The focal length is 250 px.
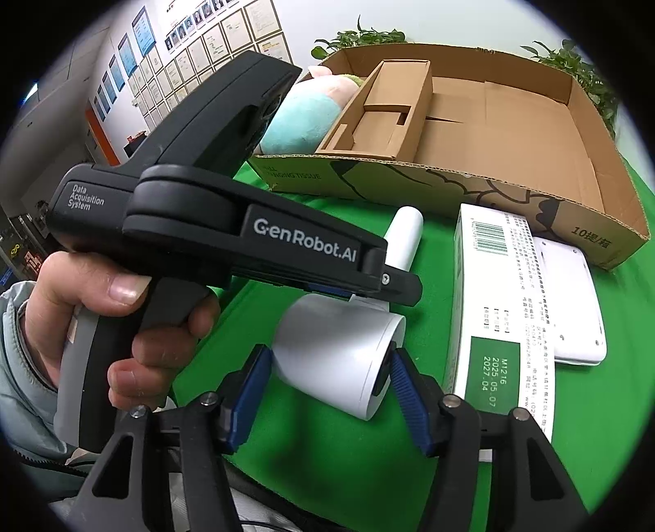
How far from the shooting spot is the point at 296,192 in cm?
29.1

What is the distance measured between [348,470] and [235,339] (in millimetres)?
127

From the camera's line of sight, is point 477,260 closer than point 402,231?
Yes

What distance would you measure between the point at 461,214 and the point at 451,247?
38mm

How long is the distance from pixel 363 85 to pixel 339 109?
0.221 feet

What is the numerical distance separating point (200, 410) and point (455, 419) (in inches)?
3.30

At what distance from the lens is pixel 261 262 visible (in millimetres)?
70

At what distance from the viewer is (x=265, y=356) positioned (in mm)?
113

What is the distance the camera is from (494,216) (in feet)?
0.506

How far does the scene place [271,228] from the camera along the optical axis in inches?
2.69

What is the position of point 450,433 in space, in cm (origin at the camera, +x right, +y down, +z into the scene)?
(3.8, 4.8, 6.2)

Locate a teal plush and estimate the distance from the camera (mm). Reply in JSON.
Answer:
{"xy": [303, 118], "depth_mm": 234}

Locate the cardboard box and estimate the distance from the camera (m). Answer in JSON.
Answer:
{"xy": [409, 179], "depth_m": 0.192}

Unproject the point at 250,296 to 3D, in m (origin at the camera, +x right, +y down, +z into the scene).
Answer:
(-0.067, 0.014, 0.209)

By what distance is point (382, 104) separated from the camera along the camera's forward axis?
0.256 m

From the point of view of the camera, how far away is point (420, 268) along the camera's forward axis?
0.186m

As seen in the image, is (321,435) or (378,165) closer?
(321,435)

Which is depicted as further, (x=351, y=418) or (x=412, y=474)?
(x=351, y=418)

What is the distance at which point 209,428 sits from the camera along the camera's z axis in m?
0.063
